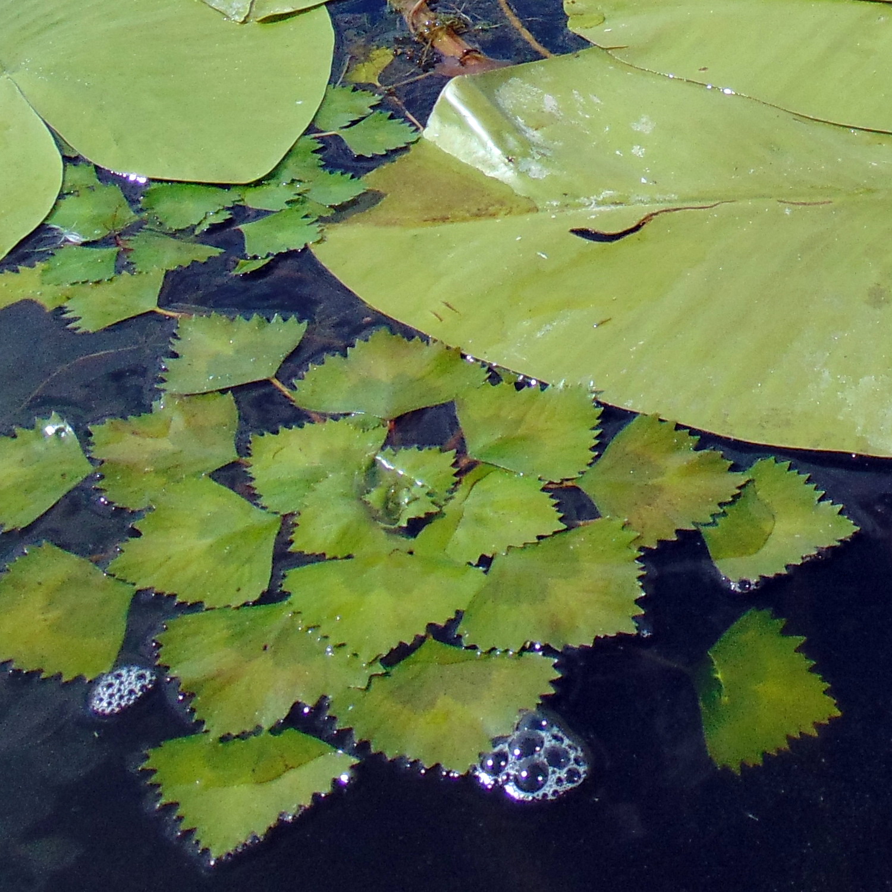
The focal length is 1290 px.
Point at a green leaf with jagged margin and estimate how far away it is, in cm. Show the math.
Pixel: (443, 703)
Edge pixels: (339, 724), (555, 677)
Size in pixels = √((555 - 339)² + (724 - 677)²) = 221 px
Physical size ≈ 4.3 cm
Depth = focal length × physical size / size in pixels = 1290 × 4.3 / 221 = 25.1 cm
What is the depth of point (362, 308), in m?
0.324
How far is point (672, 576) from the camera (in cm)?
27.0
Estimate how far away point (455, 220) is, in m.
0.329
